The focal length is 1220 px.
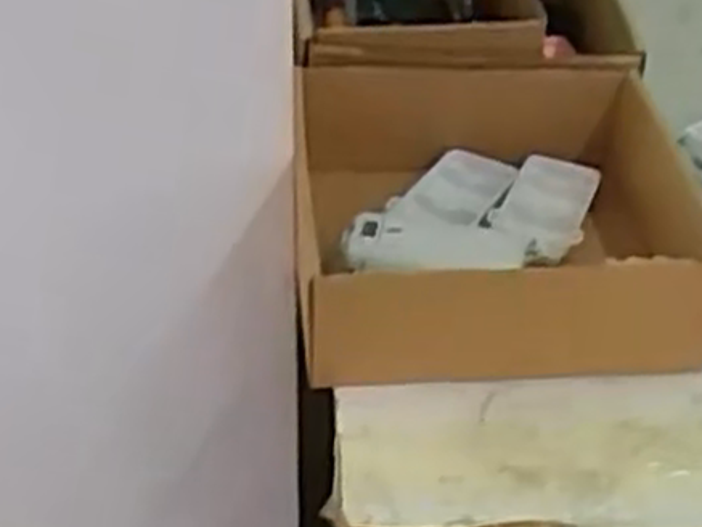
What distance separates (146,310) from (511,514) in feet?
0.736

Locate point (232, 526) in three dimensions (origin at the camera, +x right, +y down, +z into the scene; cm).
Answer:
(-7.3, 16.2, 74.7)

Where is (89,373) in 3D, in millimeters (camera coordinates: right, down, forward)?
(-141, 60, 668)

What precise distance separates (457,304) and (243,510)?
246 mm

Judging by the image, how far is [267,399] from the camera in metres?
0.690

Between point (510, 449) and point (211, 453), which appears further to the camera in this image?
point (211, 453)

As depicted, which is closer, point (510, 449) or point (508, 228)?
point (510, 449)

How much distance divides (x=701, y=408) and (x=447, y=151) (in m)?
0.217

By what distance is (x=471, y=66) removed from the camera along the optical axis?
691mm

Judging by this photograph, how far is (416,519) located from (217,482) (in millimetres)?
232

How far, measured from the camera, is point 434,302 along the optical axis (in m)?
0.564

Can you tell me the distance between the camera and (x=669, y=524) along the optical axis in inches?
20.43

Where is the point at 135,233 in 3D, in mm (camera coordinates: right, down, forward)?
(-101, -13, 588)

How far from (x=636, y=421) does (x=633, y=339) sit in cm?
4.0

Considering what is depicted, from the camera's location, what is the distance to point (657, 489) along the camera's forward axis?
0.537 meters

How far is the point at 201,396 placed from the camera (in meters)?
0.686

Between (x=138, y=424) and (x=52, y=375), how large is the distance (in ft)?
0.192

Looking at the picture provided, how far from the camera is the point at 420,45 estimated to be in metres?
0.686

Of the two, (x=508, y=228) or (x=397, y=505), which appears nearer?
(x=397, y=505)

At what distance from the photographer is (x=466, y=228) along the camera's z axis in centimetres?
65.0

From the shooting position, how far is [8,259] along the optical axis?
23.82 inches
